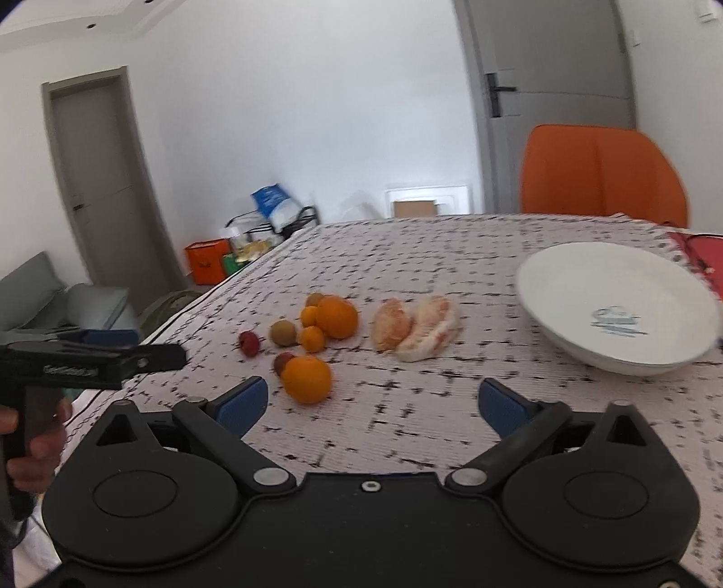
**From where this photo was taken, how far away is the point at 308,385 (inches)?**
9 inches.

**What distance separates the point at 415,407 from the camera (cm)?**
Estimated at 23 centimeters.

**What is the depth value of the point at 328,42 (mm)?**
1475 millimeters or so.

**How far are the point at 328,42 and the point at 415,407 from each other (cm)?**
It comes to 197 centimeters.

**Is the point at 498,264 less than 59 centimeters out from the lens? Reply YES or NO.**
YES

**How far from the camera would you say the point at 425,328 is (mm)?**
285 millimeters or so.

